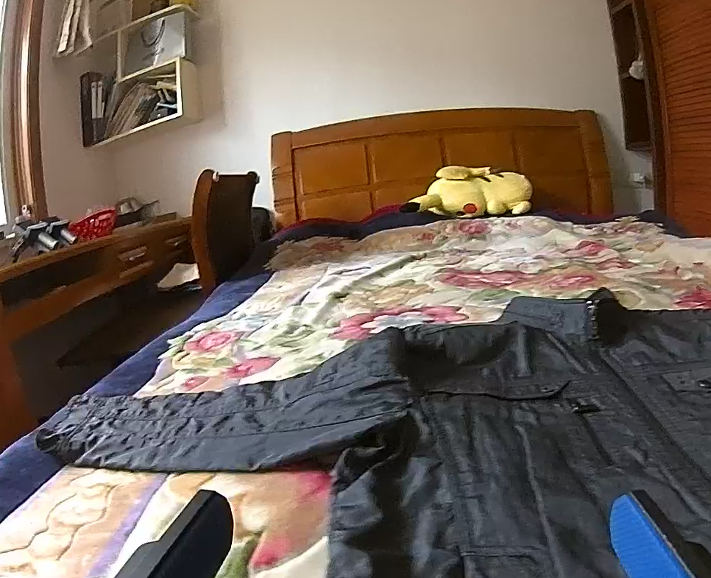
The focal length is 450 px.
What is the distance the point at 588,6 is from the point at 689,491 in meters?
2.18

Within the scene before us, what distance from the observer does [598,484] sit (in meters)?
0.24

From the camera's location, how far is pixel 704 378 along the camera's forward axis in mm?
337

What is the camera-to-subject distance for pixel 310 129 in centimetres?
182.7

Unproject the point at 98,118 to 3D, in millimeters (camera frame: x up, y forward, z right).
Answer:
(805, 1708, -1159)

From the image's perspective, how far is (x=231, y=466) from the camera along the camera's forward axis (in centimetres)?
33.8

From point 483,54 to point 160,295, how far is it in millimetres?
1591

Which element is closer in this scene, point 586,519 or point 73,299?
point 586,519

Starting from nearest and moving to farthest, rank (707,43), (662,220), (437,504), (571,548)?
(571,548) < (437,504) < (707,43) < (662,220)

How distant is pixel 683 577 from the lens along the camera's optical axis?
5.5cm

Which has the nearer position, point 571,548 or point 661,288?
point 571,548

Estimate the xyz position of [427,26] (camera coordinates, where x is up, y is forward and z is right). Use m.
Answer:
(1.159, 1.729, 0.259)

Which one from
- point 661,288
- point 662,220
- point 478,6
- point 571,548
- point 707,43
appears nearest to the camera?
point 571,548

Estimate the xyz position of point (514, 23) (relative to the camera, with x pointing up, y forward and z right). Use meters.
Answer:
(1.207, 1.680, 0.633)

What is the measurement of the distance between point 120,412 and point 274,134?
1.64 meters

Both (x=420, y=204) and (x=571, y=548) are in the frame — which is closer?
(x=571, y=548)

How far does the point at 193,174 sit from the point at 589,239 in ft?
5.38

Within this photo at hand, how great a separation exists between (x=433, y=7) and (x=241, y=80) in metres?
0.88

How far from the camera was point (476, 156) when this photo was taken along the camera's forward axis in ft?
5.72

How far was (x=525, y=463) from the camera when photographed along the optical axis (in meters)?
0.28

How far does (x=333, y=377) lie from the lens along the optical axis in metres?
0.43

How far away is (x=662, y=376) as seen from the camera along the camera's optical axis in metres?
0.35

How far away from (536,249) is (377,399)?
3.221 feet
